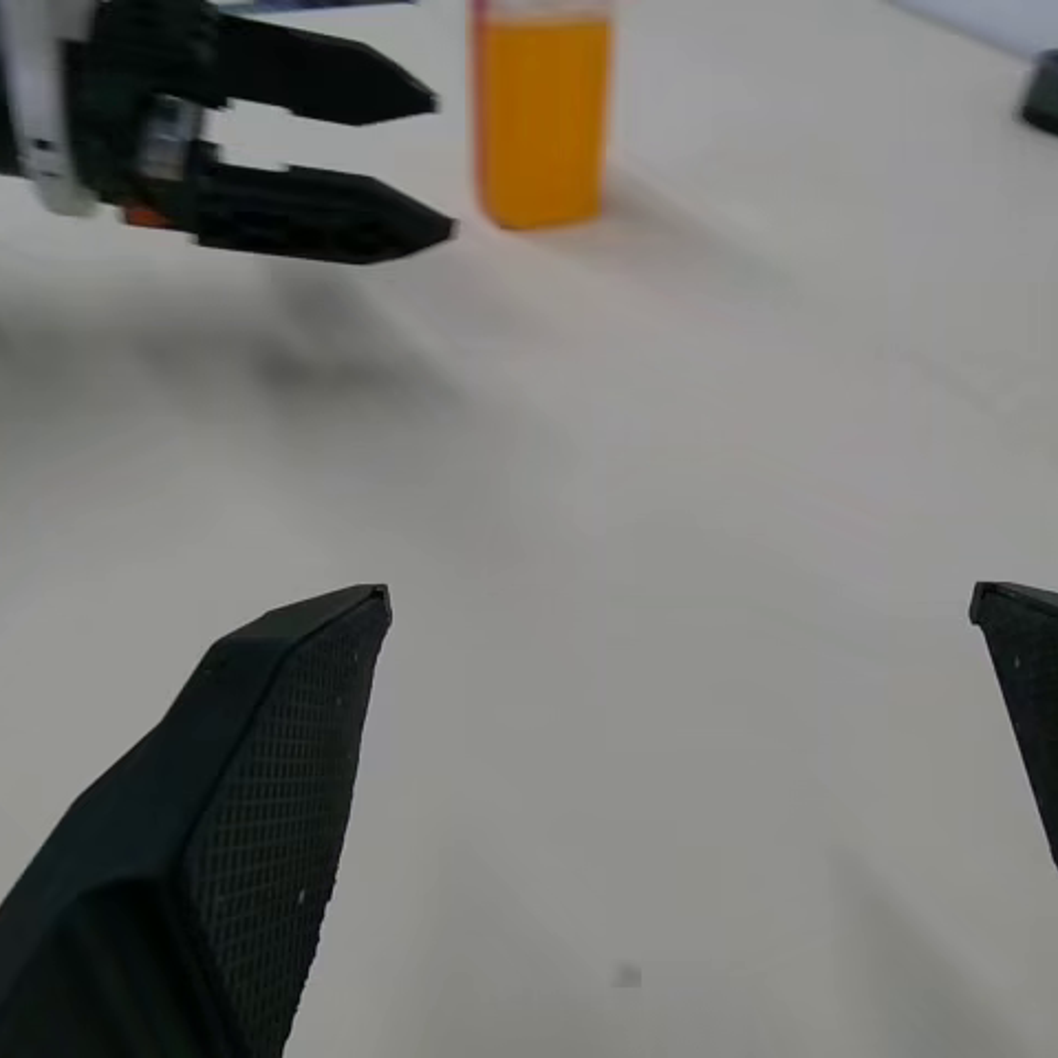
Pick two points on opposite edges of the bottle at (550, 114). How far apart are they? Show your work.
Real size ~ 5.8 cm
Opposite edges: (477, 114), (607, 114)
Apparent size = 607 - 477 = 130 px
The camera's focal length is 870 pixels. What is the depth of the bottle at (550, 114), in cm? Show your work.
Distance from the camera = focal length * real size / apparent size = 870 * 5.8 / 130 = 38.8 cm
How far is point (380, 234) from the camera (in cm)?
28.7
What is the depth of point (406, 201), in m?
0.286
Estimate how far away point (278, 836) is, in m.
0.069
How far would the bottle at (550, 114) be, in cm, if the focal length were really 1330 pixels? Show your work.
Distance from the camera = focal length * real size / apparent size = 1330 * 5.8 / 130 = 59.3 cm
